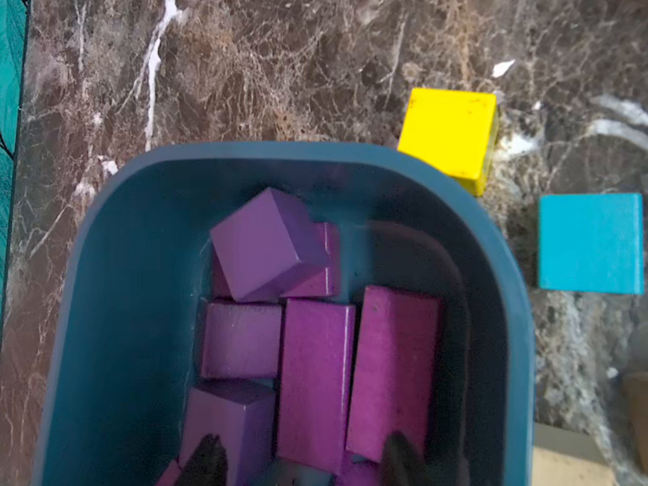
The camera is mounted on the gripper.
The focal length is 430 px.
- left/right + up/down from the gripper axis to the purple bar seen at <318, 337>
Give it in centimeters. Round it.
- 1cm to the right, 3cm down
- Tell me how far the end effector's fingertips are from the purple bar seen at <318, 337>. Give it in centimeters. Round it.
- 8cm
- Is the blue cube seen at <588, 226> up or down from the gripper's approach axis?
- Up
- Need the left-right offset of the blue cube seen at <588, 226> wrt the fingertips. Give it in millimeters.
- 93mm to the right
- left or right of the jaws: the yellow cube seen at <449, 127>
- Right
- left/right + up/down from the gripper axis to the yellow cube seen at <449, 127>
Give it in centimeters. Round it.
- 5cm to the right, 5cm up
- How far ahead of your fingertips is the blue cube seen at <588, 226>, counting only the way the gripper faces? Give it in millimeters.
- 59mm
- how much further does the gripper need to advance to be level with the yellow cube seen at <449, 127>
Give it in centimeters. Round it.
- 8cm
